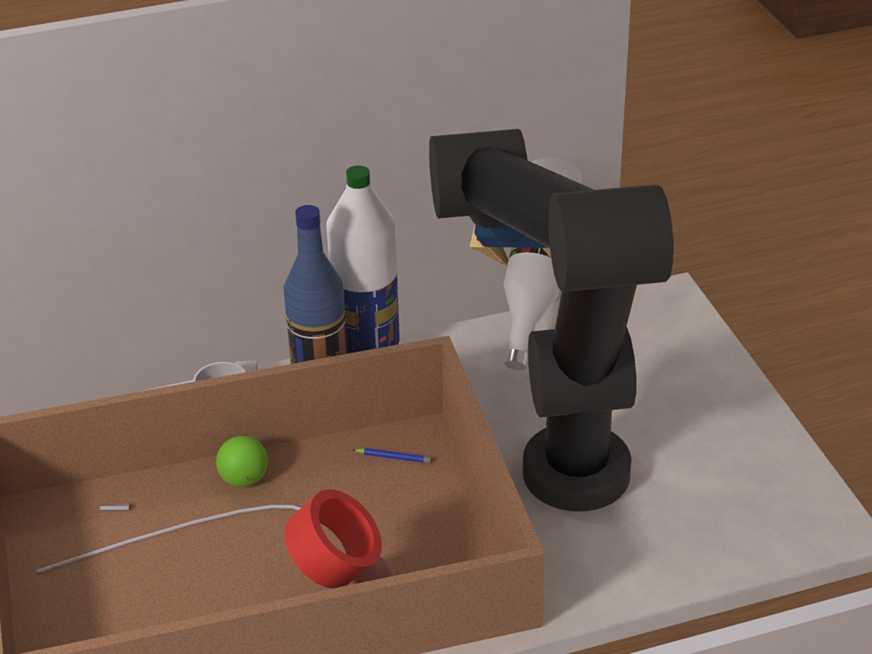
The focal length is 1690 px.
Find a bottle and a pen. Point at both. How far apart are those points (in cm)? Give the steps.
Bottle: at (365, 263), depth ~ 215.8 cm
Pen: at (394, 455), depth ~ 215.5 cm
Difference across the image ~ 24.7 cm
Depth difference = 215.8 - 215.5 = 0.3 cm
Straight-line distance = sqrt(difference across the image**2 + depth difference**2) = sqrt(24.7**2 + 0.3**2) = 24.7 cm
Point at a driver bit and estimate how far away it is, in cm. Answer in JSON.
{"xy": [115, 506], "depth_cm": 209.1}
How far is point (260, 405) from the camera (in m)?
2.14
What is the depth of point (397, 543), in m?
2.04
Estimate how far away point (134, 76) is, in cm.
230.7
